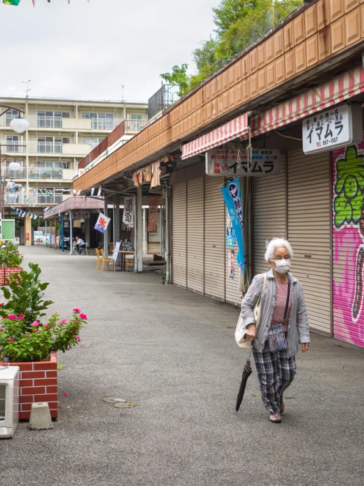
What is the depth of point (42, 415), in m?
5.312
